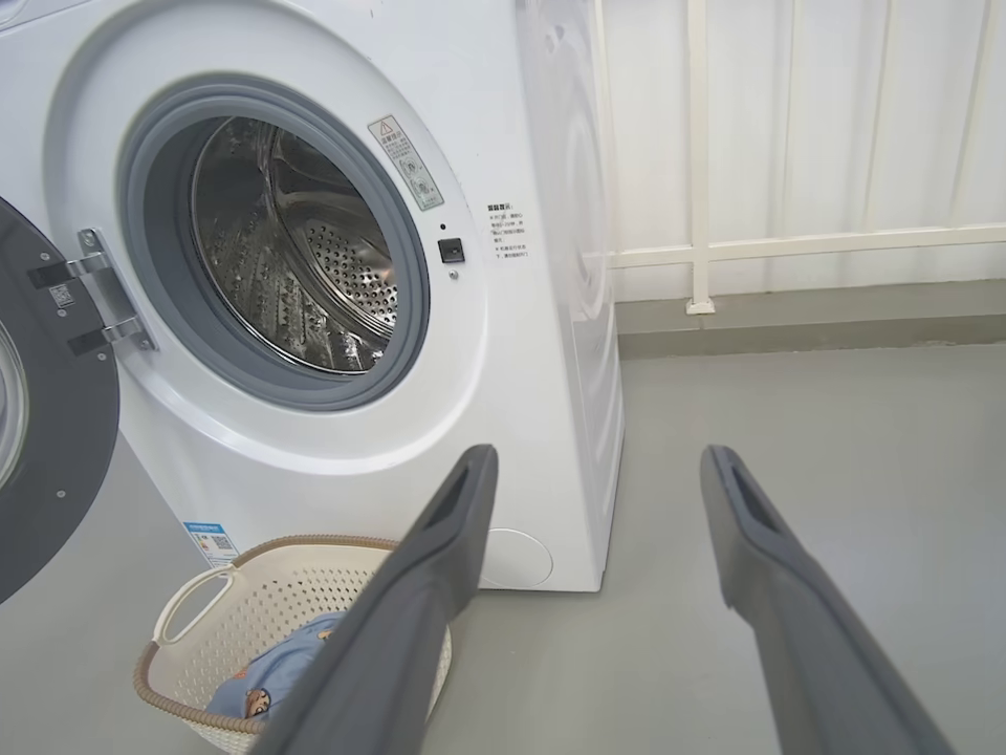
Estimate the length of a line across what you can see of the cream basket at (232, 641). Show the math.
True span: about 21.9 cm
Edge pixels: (178, 717), (308, 536)
Span in pixels = sqrt((308 - 178)^2 + (717 - 536)^2) = 223 px
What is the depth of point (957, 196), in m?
1.09
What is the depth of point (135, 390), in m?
0.59
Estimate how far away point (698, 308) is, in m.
1.29
